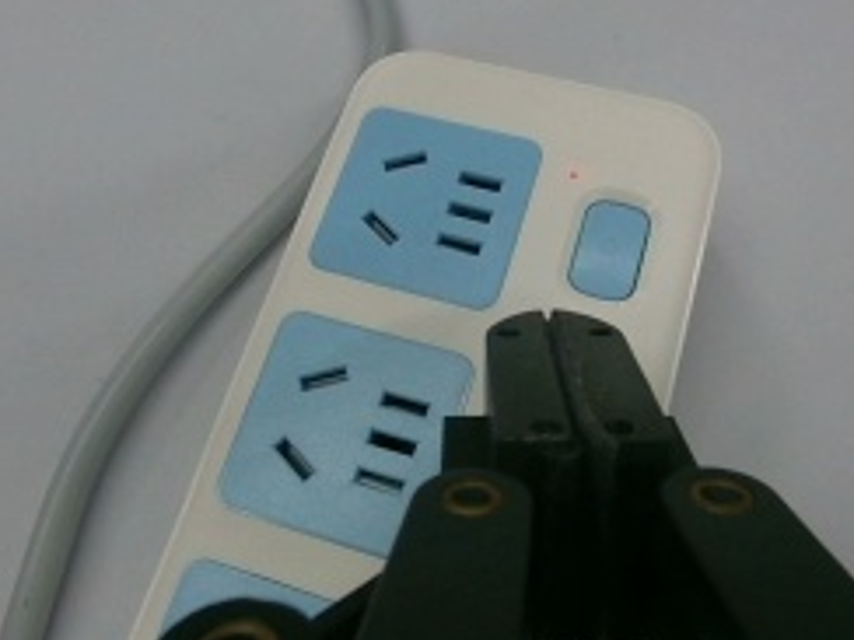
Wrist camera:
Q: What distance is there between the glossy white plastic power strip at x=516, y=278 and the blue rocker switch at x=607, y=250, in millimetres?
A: 16 mm
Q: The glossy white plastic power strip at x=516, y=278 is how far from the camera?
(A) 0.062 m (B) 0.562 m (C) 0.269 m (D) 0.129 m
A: D
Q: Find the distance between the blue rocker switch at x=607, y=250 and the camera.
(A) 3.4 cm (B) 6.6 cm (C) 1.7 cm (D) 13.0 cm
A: D
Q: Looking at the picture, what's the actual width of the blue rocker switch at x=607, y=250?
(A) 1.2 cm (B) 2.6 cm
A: A
